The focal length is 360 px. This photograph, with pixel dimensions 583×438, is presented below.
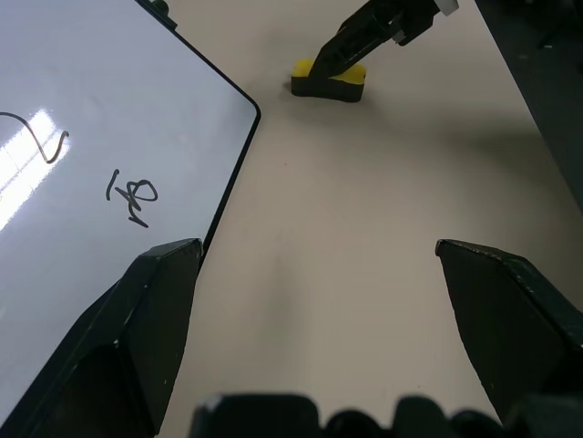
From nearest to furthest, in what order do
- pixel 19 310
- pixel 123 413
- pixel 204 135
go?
pixel 123 413 < pixel 19 310 < pixel 204 135

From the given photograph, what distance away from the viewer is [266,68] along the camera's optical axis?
0.360m

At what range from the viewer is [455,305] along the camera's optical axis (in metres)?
0.094

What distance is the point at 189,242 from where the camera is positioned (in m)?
0.098

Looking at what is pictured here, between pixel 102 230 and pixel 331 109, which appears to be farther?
pixel 331 109

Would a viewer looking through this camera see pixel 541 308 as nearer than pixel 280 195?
Yes

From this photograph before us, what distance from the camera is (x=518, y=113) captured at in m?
0.344

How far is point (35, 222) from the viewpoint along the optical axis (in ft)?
0.524

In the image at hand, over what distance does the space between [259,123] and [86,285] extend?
0.625 ft

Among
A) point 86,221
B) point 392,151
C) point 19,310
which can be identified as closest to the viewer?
point 19,310

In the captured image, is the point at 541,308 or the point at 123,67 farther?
the point at 123,67

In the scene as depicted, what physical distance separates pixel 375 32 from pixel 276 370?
0.251 m

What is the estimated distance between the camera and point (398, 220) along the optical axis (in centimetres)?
25.3

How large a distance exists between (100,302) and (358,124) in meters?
0.285

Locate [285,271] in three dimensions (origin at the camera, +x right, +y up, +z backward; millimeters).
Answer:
(-3, -30, -220)

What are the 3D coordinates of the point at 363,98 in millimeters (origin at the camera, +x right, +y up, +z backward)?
(69, 117, -340)

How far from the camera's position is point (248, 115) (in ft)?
0.963

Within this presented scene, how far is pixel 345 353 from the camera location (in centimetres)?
19.5

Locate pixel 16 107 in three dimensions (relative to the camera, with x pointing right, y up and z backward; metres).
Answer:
(-0.132, 0.055, -0.172)

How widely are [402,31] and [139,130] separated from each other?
204 millimetres

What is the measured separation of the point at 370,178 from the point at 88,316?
23.8 centimetres

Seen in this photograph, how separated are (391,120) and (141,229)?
0.764 feet

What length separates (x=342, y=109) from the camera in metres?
0.326
